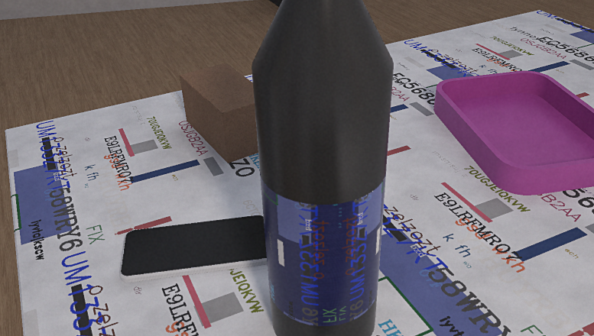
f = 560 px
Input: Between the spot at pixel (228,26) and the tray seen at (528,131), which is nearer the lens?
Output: tray seen at (528,131)
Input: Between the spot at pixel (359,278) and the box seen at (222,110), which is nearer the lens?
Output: spot at pixel (359,278)
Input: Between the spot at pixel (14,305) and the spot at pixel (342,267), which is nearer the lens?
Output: spot at pixel (342,267)
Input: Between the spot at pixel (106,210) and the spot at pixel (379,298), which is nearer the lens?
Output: spot at pixel (379,298)
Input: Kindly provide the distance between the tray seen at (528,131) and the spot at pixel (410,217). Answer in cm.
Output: 23.9
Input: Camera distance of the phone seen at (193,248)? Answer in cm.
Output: 54.6
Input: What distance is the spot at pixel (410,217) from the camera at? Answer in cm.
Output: 58.9
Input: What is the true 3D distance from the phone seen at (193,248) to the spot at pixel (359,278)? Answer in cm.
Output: 20.3
